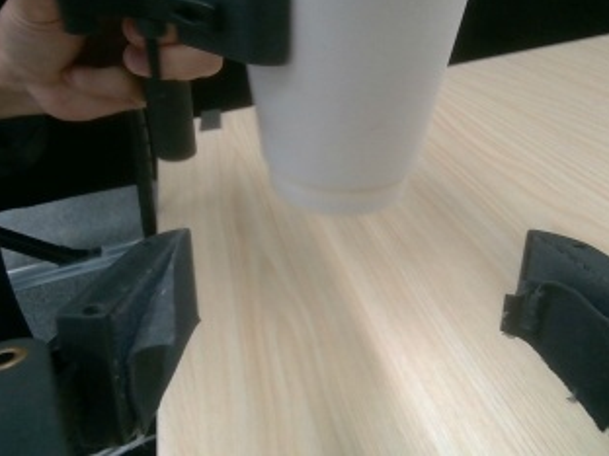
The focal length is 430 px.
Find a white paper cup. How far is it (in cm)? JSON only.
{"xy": [346, 100], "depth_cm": 13.8}
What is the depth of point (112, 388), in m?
0.063
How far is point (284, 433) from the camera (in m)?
0.178
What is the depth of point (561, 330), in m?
0.081
